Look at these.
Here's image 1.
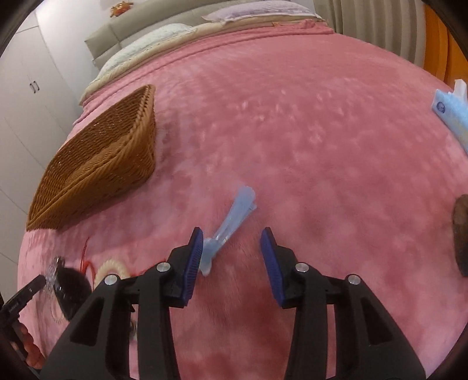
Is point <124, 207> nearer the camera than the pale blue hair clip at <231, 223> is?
no
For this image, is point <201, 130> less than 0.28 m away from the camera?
yes
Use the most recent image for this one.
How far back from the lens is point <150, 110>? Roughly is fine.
about 0.16 m
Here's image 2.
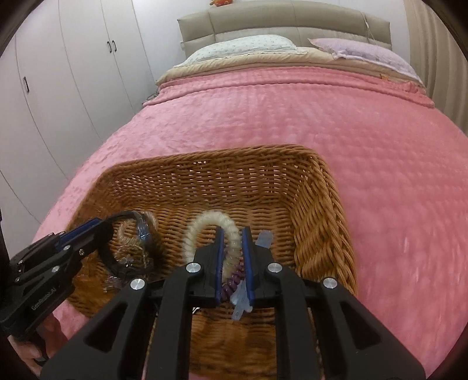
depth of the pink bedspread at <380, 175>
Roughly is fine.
about 0.20 m
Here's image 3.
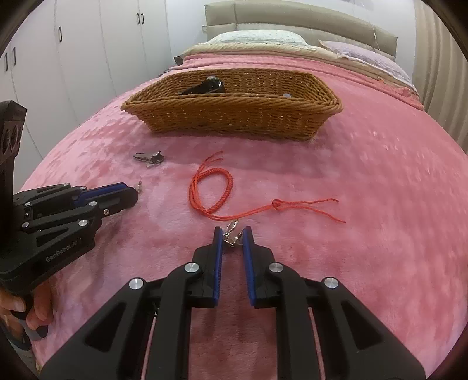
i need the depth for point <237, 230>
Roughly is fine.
about 0.13 m
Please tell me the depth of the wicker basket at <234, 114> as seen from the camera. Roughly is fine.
about 0.19 m
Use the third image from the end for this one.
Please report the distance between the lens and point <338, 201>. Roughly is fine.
about 0.12 m
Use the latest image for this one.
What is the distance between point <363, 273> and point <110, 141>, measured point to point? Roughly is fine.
about 0.36 m
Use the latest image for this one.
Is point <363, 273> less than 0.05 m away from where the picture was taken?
no
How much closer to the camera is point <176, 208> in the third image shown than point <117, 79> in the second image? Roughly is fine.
0.94 m
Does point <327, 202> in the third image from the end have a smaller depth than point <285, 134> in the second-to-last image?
yes
